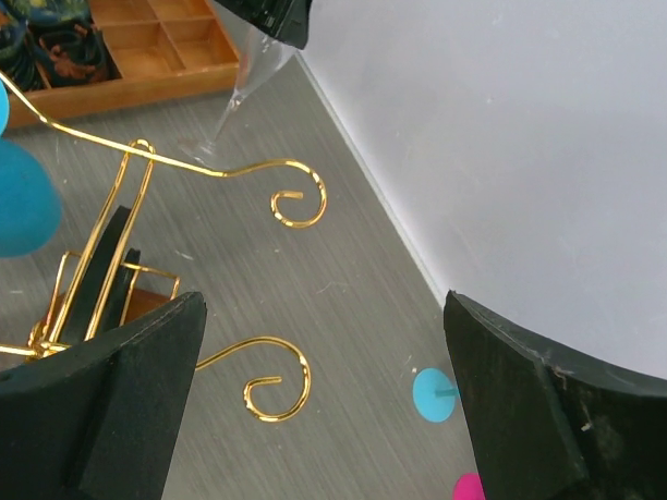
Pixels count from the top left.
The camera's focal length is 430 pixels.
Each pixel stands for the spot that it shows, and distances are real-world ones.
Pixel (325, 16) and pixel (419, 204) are 34 cm apart.
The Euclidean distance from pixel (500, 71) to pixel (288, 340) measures 42 cm.
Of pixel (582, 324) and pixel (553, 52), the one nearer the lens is pixel (553, 52).
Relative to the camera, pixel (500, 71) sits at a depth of 51 cm.
